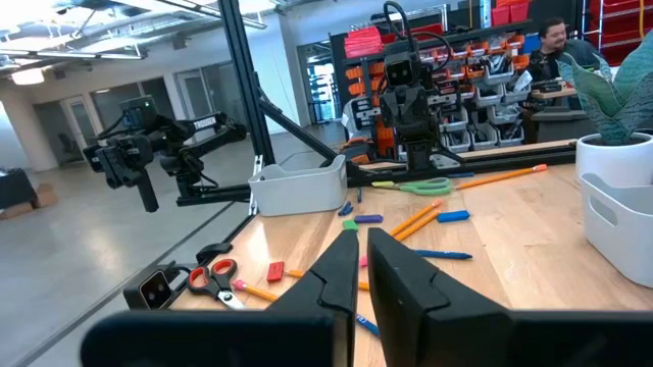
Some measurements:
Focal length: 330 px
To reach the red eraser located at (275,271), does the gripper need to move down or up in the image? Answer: Down.
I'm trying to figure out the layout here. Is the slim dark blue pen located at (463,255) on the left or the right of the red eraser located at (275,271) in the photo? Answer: Right.
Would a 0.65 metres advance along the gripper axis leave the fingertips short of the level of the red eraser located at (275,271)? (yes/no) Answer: No.
